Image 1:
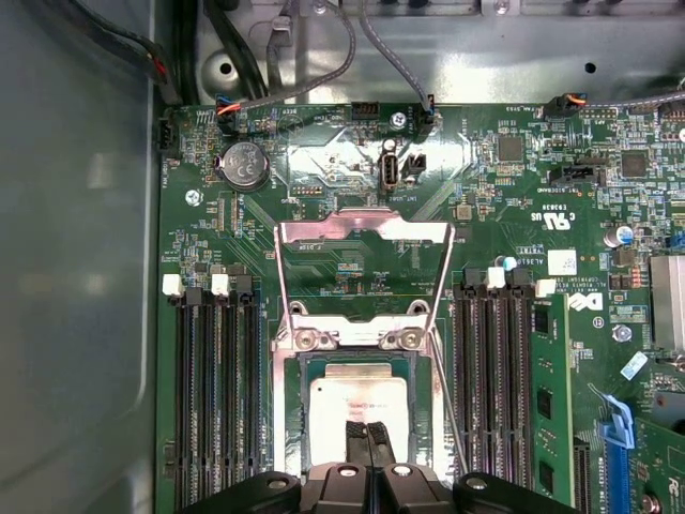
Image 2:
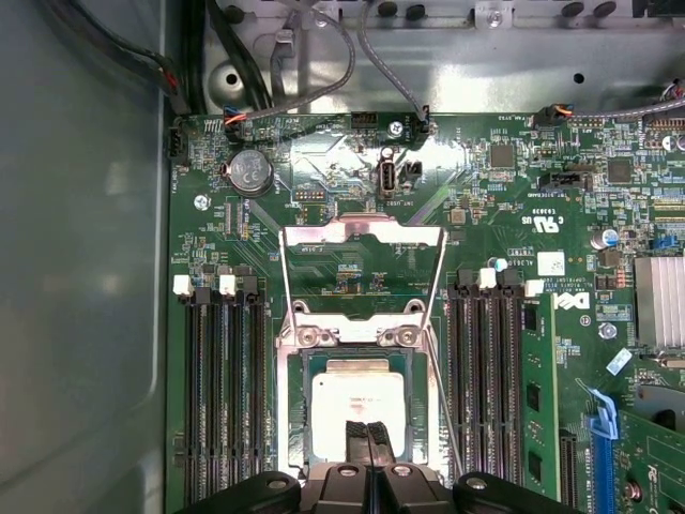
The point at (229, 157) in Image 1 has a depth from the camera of 189 millimeters.
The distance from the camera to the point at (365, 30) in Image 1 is 140 millimeters.
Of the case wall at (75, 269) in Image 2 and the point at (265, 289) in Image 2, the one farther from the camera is the point at (265, 289) in Image 2.
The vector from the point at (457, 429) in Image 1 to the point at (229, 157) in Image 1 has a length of 158 millimeters.
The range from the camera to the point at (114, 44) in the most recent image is 142 millimeters.
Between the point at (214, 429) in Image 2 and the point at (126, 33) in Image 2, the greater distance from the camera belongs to the point at (214, 429) in Image 2.
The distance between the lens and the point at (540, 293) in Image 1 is 174 millimeters.
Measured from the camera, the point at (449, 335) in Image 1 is 190 millimeters away.
